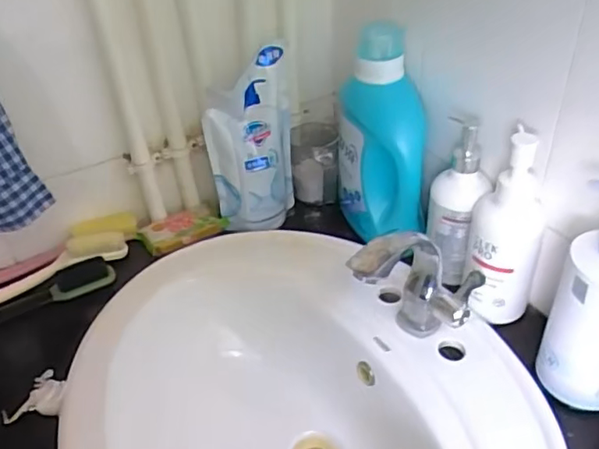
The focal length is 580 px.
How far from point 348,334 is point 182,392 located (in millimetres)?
221

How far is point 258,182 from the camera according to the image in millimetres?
775

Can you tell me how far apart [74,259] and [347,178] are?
1.265 feet

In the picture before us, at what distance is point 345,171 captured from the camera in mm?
781

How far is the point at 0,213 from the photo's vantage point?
680 mm

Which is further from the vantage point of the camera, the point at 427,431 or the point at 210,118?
the point at 210,118

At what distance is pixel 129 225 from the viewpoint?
2.717 ft

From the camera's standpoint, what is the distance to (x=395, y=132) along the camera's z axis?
2.337 ft

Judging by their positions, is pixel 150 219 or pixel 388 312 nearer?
pixel 388 312

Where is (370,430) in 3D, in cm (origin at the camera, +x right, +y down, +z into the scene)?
(7.9, 23.2, 66.0)

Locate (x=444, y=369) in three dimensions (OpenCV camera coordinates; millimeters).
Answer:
(153, 153, 621)

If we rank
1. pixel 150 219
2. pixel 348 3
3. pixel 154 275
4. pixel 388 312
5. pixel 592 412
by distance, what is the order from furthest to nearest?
pixel 348 3 > pixel 150 219 > pixel 154 275 > pixel 388 312 > pixel 592 412

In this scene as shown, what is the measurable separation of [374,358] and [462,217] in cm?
18.4

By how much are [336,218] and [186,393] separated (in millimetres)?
322

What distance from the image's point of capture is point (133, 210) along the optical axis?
0.843m

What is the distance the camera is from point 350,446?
67.5 centimetres

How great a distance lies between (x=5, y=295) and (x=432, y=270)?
0.540 meters

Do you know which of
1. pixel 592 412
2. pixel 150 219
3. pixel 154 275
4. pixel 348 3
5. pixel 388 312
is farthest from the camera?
pixel 348 3

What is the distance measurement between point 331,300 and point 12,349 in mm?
415

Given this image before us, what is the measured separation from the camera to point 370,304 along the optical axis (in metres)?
0.696

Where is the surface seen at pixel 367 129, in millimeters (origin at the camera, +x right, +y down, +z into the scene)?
(83, -115, 711)

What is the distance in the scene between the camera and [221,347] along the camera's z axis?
0.722 m

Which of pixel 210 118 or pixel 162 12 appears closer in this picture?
pixel 210 118
